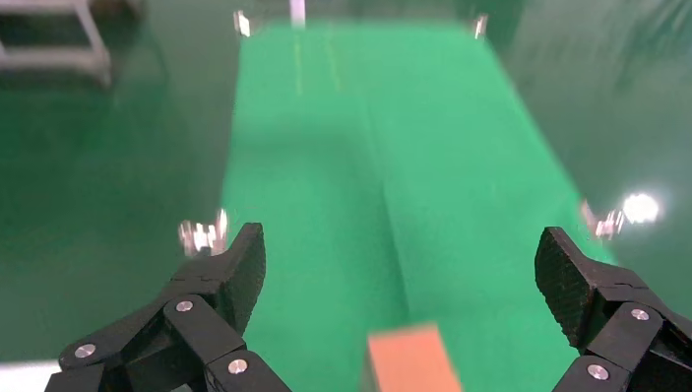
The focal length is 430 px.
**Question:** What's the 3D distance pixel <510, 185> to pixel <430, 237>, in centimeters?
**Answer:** 16.9

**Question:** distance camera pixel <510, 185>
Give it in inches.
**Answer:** 26.4

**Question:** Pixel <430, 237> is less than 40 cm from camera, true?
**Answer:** no

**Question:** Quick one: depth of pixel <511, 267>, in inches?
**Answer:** 22.3

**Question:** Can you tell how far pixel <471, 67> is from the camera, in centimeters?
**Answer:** 88.7

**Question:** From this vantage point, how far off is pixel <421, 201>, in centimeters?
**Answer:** 66.4

